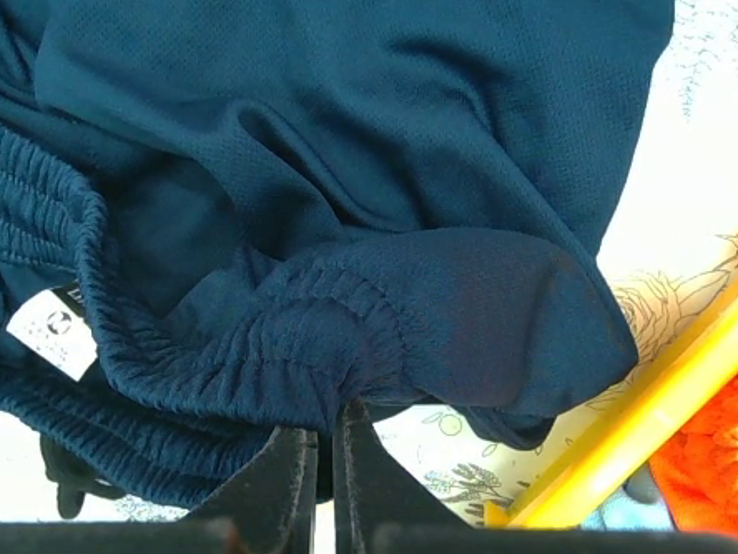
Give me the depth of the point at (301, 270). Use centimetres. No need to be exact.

In camera coordinates, the point at (301, 270) has a depth of 17 centimetres.

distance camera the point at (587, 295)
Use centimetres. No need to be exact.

Relative to the camera, the point at (587, 295) sits at a depth of 21 centimetres.

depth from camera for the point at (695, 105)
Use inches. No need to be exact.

The depth of the point at (695, 105) is 9 inches.

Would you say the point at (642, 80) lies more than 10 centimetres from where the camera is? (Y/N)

Y

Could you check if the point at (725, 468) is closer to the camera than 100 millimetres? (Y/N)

N

